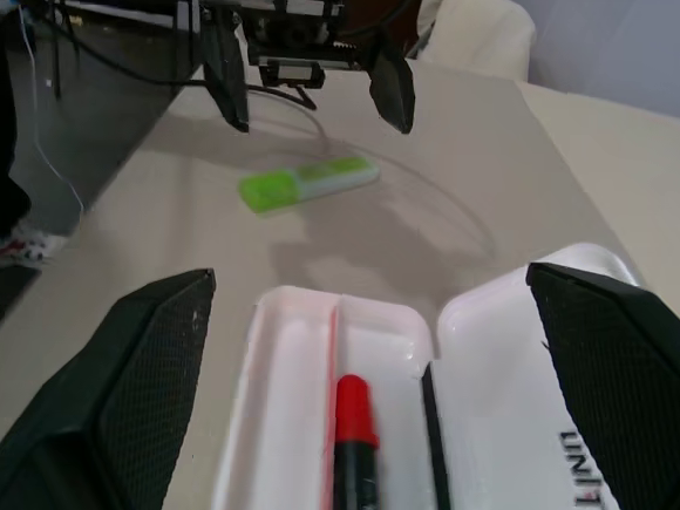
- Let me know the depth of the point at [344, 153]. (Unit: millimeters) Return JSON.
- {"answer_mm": 404}
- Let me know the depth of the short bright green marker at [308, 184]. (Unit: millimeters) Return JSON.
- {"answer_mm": 347}
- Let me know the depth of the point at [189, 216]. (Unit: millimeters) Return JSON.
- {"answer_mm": 303}
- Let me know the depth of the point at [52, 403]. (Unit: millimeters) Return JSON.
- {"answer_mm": 58}
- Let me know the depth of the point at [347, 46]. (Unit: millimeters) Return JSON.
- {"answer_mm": 270}
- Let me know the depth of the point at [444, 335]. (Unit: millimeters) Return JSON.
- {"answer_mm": 239}
